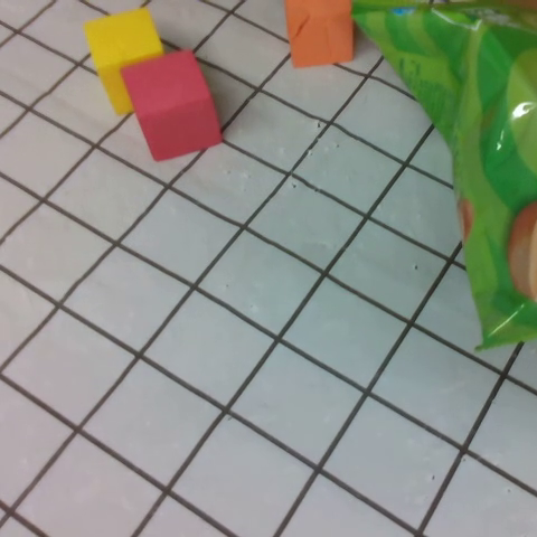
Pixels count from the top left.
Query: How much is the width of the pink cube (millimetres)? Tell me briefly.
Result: Something like 35 mm.
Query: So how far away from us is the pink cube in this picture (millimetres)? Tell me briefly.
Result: I'd estimate 326 mm.
